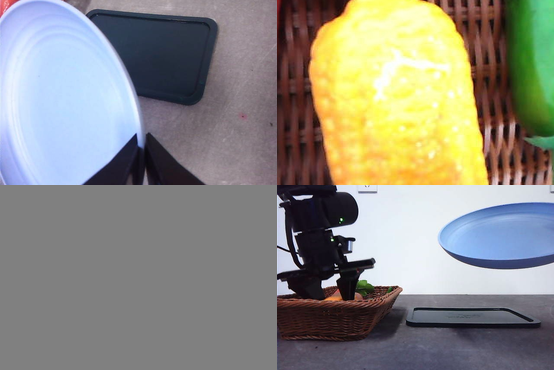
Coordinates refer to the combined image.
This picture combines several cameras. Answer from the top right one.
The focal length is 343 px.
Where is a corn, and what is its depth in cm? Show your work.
Location: (408, 146)
Edges: (328, 161), (480, 136)
Size in pixels = √((480 - 328)² + (161 - 136)²) = 154 px
True size ≈ 3.9 cm
Distance from the camera = focal length × true size / size in pixels = 343 × 3.9 / 154 = 8.7 cm
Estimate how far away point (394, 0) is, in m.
0.086
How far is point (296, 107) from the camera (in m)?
0.135
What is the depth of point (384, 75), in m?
0.078
